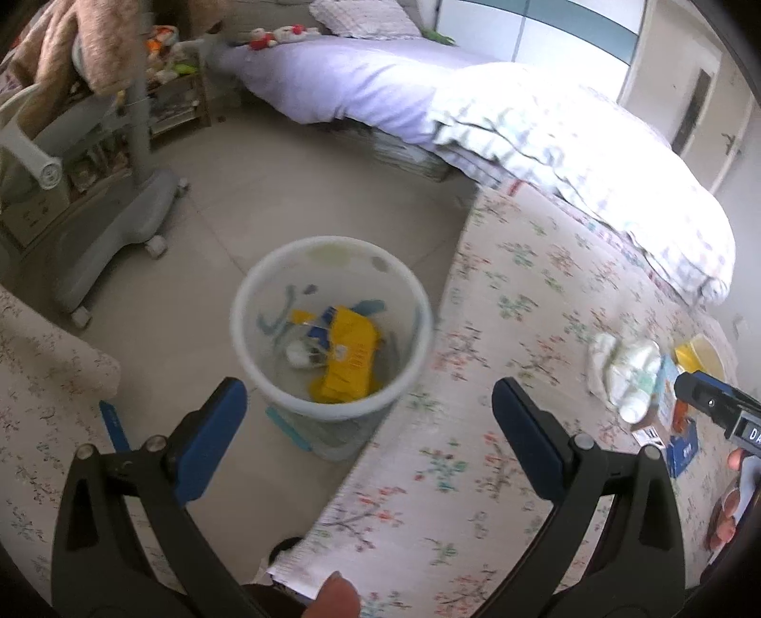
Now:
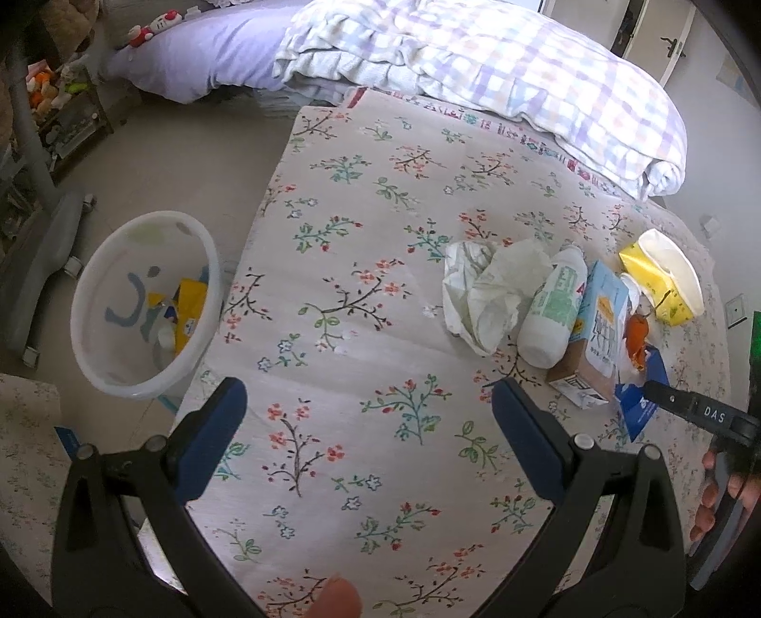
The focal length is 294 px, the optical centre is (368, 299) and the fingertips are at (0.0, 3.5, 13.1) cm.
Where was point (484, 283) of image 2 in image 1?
[622, 363]
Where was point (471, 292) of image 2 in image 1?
[610, 368]
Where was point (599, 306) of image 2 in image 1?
[665, 386]
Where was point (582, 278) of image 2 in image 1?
[658, 365]
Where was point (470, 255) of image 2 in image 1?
[609, 342]
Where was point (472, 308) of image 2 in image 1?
[610, 378]
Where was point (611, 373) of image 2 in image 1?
[669, 428]
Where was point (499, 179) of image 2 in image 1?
[610, 284]
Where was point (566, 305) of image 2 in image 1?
[649, 382]
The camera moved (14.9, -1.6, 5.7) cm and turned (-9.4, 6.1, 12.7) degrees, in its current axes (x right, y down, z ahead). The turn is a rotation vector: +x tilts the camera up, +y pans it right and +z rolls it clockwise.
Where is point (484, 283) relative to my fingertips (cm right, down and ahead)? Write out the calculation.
Match in image 1: (622, 363)
Lens distortion: too large to triangulate
Estimated depth ≈ 17.4 cm
Right of the camera ≈ 7.3 cm
Down from the camera ≈ -1.0 cm
Offset = (right, down, depth) − fingertips = (7.3, -1.0, 17.4) − (0.0, 3.5, 13.1) = (7.3, -4.5, 4.3) cm
Would the fingertips close on that exact spot? no
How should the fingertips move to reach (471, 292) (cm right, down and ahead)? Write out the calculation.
Match in image 1: (610, 368)
Lens distortion: too large to triangulate
Estimated depth ≈ 17.3 cm
Right of the camera ≈ 6.3 cm
Down from the camera ≈ -0.4 cm
Offset = (right, down, depth) − fingertips = (6.3, -0.4, 17.3) − (0.0, 3.5, 13.1) = (6.3, -3.9, 4.2) cm
Would the fingertips close on that exact spot? no
